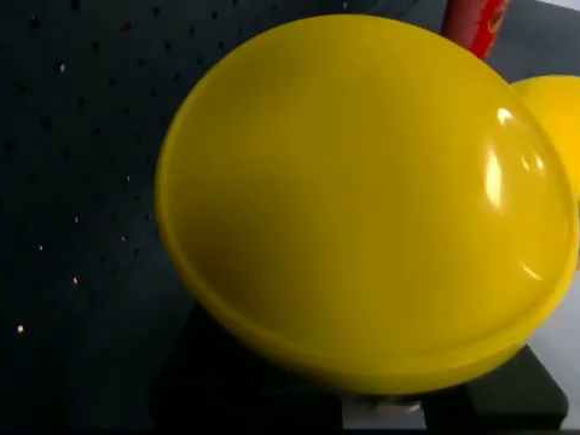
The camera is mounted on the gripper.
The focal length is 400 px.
Question: Would you say the spot at pixel <579, 17> or the spot at pixel <59, 154> is farther from the camera?
Answer: The spot at pixel <579, 17>.

Question: depth of the spot at pixel <161, 303>
Give it in mm.
Answer: Around 343 mm.

Question: Length of the straight line joining the spot at pixel <17, 355> and the spot at pixel <161, 303> in mm?
Answer: Around 109 mm.

Question: So how far is the spot at pixel <579, 17> from the spot at pixel <46, 244> in mm?
Answer: Around 735 mm.

Question: The spot at pixel <17, 355> further away than the spot at pixel <85, 23>?
Answer: Yes.

Question: i need the depth for the spot at pixel <120, 19>
Give it in mm.
Answer: Around 258 mm.

Question: What distance is the spot at pixel <46, 244> from the camera at in mm?
Answer: Around 290 mm.

